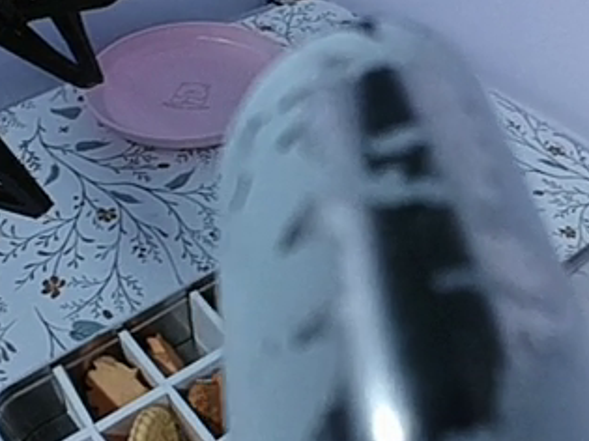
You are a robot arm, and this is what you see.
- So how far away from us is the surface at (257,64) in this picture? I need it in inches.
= 24.1
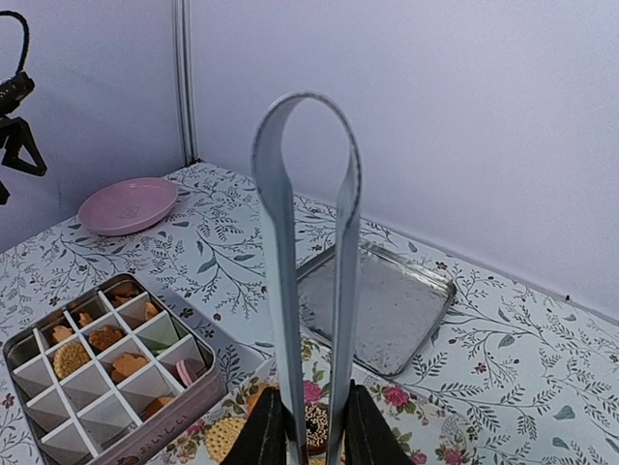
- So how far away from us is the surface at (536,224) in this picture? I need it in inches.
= 16.0
